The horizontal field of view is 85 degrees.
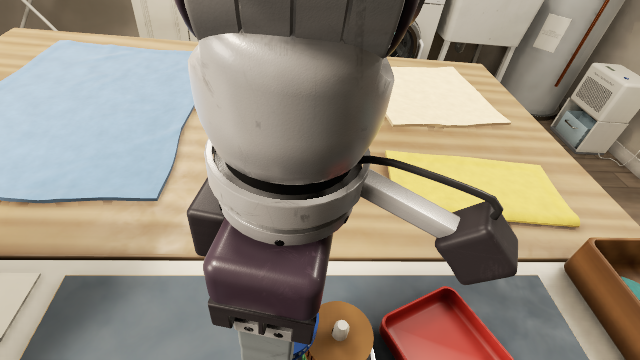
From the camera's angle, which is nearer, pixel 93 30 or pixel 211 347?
pixel 211 347

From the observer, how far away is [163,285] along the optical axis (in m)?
0.38

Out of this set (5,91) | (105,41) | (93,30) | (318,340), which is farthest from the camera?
(93,30)

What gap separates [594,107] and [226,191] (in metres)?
2.81

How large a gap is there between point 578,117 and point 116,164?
2979 mm

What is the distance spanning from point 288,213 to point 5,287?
0.41 metres

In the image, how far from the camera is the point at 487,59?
9.775ft

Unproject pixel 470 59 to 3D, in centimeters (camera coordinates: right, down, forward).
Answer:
(128.5, -102.9, 296.9)

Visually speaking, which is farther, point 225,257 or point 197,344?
point 197,344

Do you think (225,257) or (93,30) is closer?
(225,257)

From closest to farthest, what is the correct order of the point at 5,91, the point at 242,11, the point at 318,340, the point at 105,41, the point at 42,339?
the point at 242,11 → the point at 318,340 → the point at 42,339 → the point at 5,91 → the point at 105,41

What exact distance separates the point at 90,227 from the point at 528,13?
2.58 metres

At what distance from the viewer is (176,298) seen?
14.51 inches

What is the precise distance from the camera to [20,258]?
0.40 m

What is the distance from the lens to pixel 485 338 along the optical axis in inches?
14.18

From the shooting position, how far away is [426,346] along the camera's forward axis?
1.163ft

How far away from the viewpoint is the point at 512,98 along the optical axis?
0.84m

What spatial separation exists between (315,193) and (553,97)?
3.07 metres

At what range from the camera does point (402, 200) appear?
0.461ft

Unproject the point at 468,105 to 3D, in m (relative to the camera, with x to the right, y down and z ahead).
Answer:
(0.334, -0.167, 0.781)

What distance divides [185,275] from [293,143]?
1.121ft

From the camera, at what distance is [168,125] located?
60.5 cm

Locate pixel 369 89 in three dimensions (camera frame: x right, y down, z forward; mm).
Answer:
(14, -26, 100)
